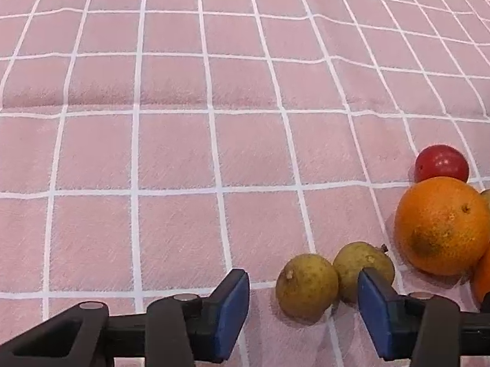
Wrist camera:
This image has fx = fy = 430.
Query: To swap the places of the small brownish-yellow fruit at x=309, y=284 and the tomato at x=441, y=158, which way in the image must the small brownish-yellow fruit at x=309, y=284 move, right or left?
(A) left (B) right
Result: (B) right
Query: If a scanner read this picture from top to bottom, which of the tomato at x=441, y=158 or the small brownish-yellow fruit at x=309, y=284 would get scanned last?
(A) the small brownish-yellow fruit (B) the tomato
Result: (A) the small brownish-yellow fruit
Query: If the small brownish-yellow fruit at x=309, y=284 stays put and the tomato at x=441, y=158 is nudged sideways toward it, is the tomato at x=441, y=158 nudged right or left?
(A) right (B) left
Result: (B) left
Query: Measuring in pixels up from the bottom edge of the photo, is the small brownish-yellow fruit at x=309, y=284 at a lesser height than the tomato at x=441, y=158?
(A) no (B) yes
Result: (B) yes
